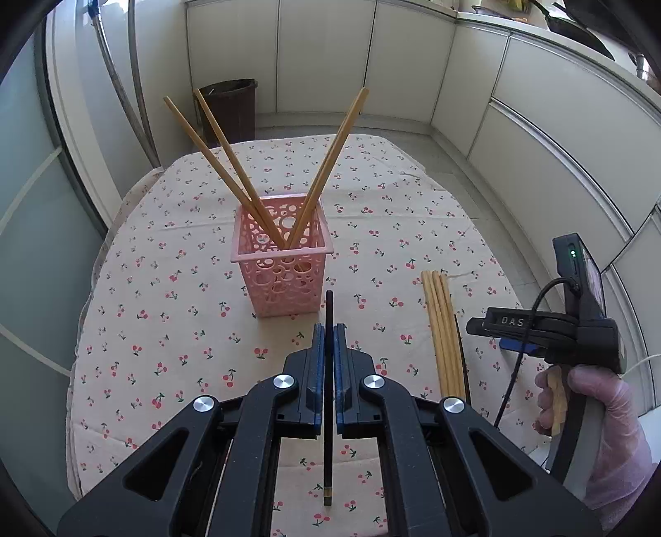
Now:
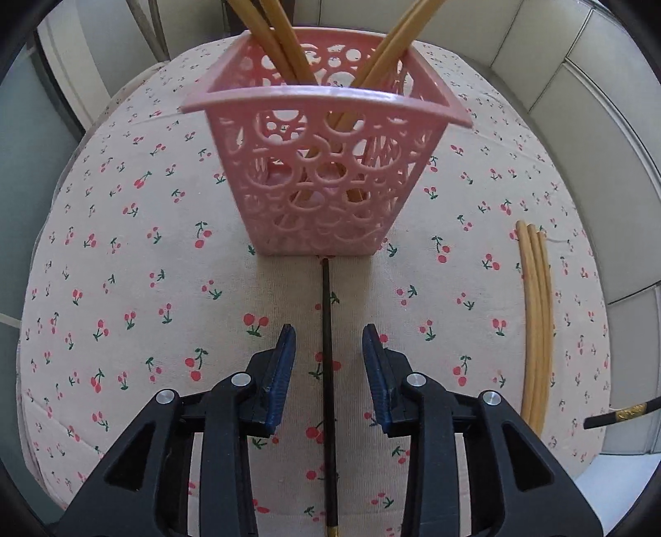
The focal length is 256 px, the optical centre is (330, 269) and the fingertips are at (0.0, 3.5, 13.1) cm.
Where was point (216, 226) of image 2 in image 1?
[232, 304]
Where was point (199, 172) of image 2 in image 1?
[214, 271]
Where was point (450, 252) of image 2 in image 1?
[366, 302]
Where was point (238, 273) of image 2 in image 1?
[248, 328]
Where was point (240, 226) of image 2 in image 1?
[248, 303]
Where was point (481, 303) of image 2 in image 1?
[391, 327]
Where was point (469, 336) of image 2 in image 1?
[384, 347]
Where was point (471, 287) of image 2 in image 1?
[383, 319]
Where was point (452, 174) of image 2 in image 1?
[368, 252]
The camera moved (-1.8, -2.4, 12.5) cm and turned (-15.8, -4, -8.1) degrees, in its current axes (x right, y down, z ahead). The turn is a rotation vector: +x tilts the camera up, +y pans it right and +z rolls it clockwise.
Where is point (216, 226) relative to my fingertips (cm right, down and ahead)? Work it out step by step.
Same point in image 1: (232, 304)
Lens distortion: small
Corrected for the turn = (232, 304) rotated by (15.8, 4, 8.1) degrees = (252, 220)
Shift in x = 252 - 216 = 36 px
Pixels from centre = 252 - 330 = -78 px
Depth = (focal length * move right - pixels from centre * move ahead) / shift = (256 * (-1.8) - (-78) * 12.5) / 36 = (-460.8 - (-975)) / 36 = 514.2 / 36 = 14.3 cm
Right of the camera ≈ -6.9 cm
Down from the camera ≈ -2.7 cm
Offset = (right, down, depth) - fingertips = (-6.9, -2.7, 14.3) - (0.0, 3.5, 13.1) = (-6.9, -6.2, 1.2) cm
Between the fingers? no
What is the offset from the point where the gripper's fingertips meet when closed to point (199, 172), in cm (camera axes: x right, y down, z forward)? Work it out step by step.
Same point in image 1: (214, 271)
Lens distortion: too large to triangulate
Estimated depth ≈ 16.0 cm
Right of the camera ≈ -9.6 cm
Down from the camera ≈ -7.1 cm
Offset = (right, down, depth) - fingertips = (-9.6, -7.1, 16.0) - (0.0, 3.5, 13.1) = (-9.6, -10.6, 2.9) cm
Between the fingers? no
